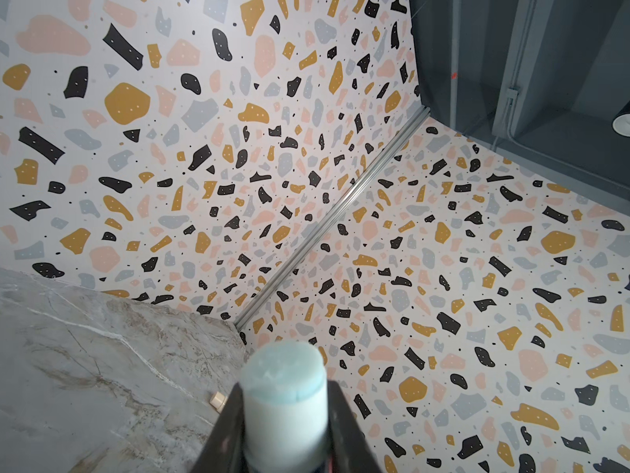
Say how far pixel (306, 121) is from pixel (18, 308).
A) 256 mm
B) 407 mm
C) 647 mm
C) 647 mm
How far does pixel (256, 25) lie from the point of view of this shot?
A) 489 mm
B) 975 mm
A) 489 mm
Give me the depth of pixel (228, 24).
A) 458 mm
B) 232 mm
A) 458 mm
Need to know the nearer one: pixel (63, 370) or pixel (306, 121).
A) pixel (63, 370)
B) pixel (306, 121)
A) pixel (63, 370)
